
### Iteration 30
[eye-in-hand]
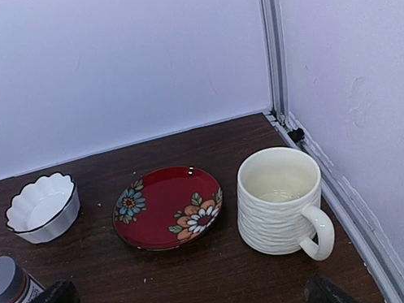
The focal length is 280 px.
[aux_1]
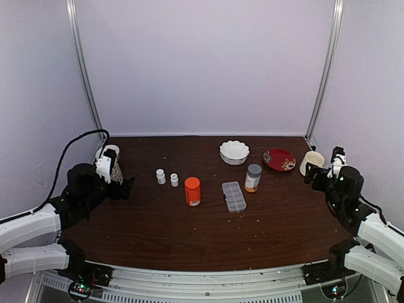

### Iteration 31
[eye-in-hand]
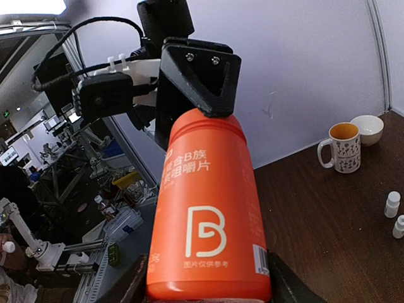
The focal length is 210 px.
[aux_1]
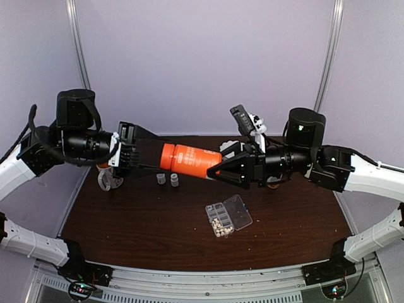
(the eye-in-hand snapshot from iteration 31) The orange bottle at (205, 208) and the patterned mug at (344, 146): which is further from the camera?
Comparing the patterned mug at (344, 146) and the orange bottle at (205, 208), the more distant object is the patterned mug.
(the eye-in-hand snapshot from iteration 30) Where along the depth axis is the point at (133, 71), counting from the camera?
The z-distance from the camera to the point at (133, 71) is 50.9 cm.
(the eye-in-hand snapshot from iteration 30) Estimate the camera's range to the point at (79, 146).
From the lens, the point at (79, 146) is about 57.0 cm away.
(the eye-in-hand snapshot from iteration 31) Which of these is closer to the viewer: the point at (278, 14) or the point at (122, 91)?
Comparing the point at (278, 14) and the point at (122, 91), the smaller distance from the camera belongs to the point at (122, 91).
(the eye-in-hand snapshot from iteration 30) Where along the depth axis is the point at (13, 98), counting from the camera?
The photo places the point at (13, 98) at a depth of 48.6 cm.
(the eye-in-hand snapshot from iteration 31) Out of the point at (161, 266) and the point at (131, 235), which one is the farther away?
Depth comparison of the point at (161, 266) and the point at (131, 235): the farther is the point at (131, 235).
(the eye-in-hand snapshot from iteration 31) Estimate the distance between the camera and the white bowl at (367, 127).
The depth at the white bowl at (367, 127) is 54.6 cm.
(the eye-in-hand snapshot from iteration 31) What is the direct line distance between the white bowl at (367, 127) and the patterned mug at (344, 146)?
distance from the white bowl at (367, 127) to the patterned mug at (344, 146) is roughly 19.7 cm
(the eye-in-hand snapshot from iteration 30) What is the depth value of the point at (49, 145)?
The point at (49, 145) is at a depth of 55.6 cm.
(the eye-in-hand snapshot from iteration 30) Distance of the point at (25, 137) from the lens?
The camera sees the point at (25, 137) at a depth of 53.6 cm.
